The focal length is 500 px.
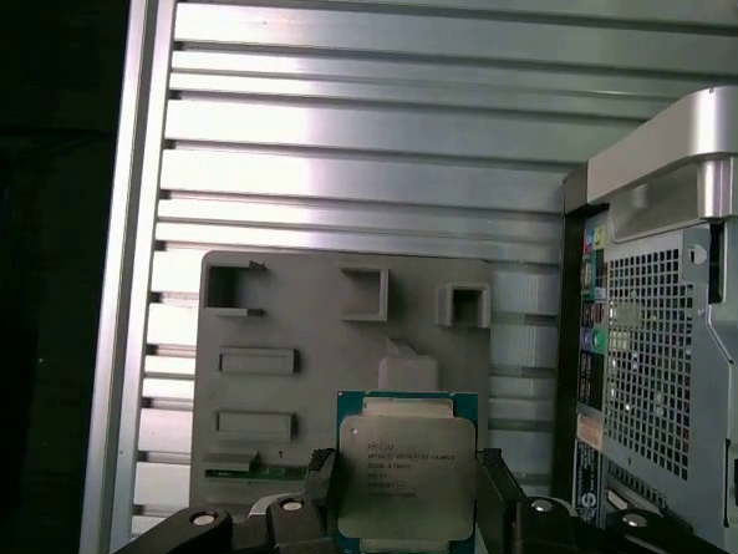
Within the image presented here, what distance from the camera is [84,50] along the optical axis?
122.3 cm

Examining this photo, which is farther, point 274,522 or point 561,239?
point 561,239

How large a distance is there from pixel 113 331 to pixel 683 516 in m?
0.379

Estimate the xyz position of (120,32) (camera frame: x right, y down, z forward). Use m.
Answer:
(-0.618, -0.606, 1.219)

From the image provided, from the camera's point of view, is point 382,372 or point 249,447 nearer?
point 382,372

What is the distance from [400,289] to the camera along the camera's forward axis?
1.211 feet

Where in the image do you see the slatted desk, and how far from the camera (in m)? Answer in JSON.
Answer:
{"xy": [355, 133], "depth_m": 0.382}

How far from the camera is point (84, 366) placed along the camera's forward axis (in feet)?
3.942

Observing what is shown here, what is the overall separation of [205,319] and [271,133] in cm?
15.1

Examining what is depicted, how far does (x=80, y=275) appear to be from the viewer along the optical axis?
3.980 feet

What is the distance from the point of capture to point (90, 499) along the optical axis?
36.9 cm

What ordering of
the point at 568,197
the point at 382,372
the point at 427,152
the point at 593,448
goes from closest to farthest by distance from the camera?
1. the point at 382,372
2. the point at 593,448
3. the point at 568,197
4. the point at 427,152

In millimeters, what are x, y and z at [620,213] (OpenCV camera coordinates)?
(159, -40, 308)

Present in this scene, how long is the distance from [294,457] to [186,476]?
0.084m

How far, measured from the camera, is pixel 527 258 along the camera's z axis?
1.229 ft

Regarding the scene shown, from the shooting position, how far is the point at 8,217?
1225mm

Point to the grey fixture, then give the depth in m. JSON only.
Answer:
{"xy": [305, 320], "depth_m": 0.368}

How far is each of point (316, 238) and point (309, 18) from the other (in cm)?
17.6

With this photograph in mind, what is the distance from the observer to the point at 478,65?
0.383 m

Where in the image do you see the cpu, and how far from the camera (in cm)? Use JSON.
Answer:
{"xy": [406, 499], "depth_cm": 15.2}
